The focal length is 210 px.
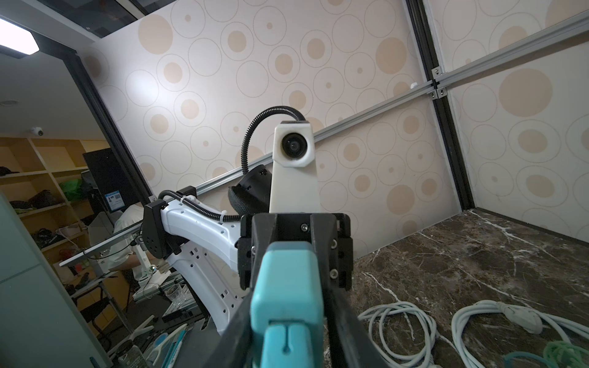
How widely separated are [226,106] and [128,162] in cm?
36.1

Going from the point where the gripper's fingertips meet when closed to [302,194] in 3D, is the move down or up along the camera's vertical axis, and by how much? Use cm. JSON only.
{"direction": "up", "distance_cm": 4.0}

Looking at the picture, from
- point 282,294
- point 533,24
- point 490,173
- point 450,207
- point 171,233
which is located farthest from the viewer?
point 450,207

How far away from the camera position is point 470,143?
662 mm

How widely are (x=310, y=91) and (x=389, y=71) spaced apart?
0.269m

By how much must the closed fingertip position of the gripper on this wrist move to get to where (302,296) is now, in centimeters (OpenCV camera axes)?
(0.4, -1.4, -2.5)

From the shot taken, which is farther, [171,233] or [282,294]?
[171,233]

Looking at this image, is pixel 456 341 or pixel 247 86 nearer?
pixel 456 341

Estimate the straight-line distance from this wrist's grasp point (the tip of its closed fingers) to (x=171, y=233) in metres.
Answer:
0.346

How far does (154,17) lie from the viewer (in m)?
0.626

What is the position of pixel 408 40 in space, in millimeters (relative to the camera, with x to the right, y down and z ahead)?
(370, -432, 672)

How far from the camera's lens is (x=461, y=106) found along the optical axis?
2.101ft

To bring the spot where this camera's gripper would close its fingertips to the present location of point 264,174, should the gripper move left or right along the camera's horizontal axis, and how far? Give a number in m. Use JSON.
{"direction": "left", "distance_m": 0.034}

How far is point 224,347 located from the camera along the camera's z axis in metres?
0.061

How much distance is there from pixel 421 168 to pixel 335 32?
523 mm

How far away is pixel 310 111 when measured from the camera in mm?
694

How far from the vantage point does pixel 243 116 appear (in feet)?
2.253

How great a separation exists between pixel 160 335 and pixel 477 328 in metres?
0.969

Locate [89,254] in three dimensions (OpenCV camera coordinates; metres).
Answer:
(-0.731, 0.241, 0.734)

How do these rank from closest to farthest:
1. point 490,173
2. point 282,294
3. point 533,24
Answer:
point 282,294
point 533,24
point 490,173

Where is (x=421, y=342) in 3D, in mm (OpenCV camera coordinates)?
(247, 293, 403)

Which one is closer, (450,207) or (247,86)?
(247,86)

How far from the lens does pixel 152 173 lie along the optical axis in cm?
70.1

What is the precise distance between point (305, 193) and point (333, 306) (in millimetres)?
108

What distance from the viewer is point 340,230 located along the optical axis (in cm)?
19.1

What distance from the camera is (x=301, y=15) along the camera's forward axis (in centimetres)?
64.6

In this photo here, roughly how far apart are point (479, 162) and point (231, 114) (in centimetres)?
81.2
